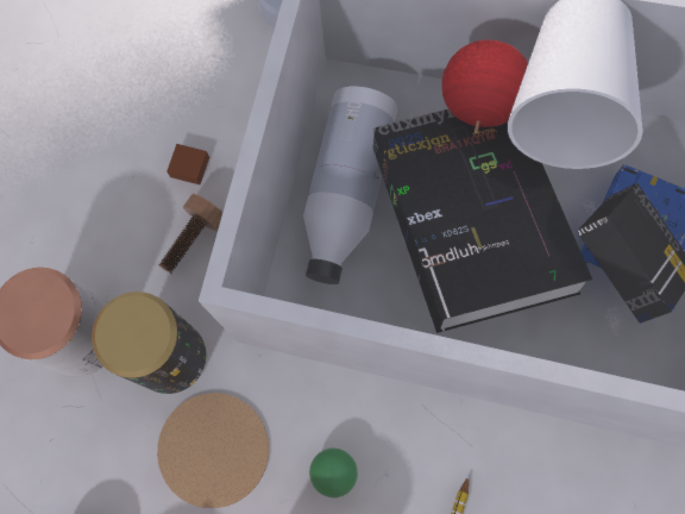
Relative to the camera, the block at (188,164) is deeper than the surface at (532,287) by 13.0 centimetres.
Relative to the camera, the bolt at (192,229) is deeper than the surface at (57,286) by 9.9 centimetres.
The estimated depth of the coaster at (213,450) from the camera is 69.5 centimetres.
